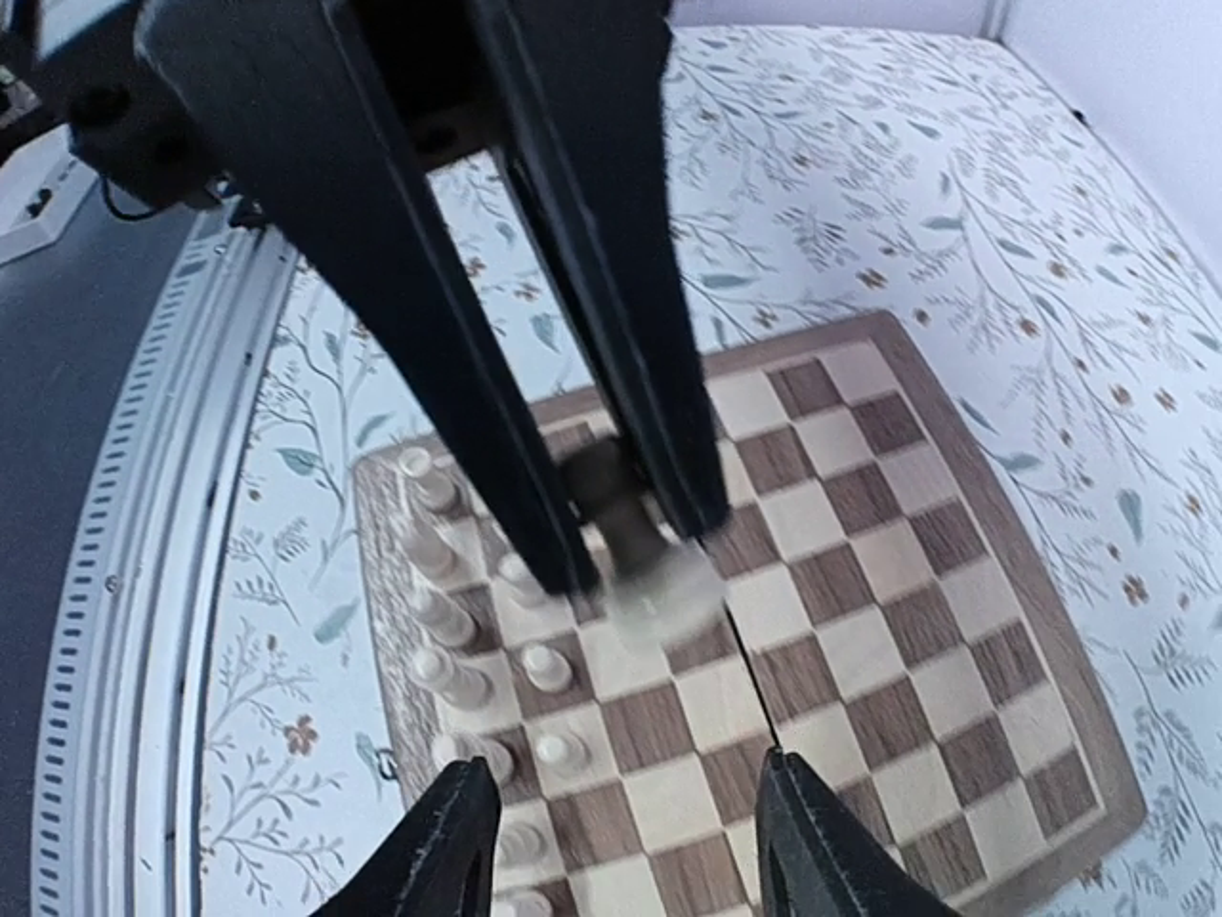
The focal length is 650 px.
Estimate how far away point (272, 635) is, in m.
0.28
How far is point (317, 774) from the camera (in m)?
0.24
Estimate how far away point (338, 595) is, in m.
0.29
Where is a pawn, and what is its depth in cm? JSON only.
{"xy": [548, 669], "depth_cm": 23.9}
